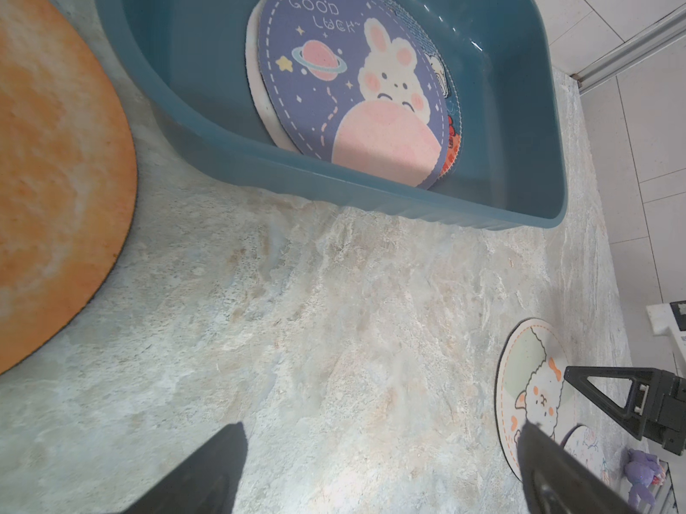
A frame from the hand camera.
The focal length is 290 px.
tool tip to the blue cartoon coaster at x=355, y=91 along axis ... 19.7 centimetres
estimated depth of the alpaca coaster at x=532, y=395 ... 32.8 centimetres
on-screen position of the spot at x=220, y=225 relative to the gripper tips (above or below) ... above
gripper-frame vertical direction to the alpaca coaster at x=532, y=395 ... down
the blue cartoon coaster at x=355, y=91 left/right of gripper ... left
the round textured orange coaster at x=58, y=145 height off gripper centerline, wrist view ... up by 7.4 centimetres
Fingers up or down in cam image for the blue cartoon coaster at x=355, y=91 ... up
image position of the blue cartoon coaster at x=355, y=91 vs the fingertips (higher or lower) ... higher
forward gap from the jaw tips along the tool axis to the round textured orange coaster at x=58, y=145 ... 8.1 centimetres
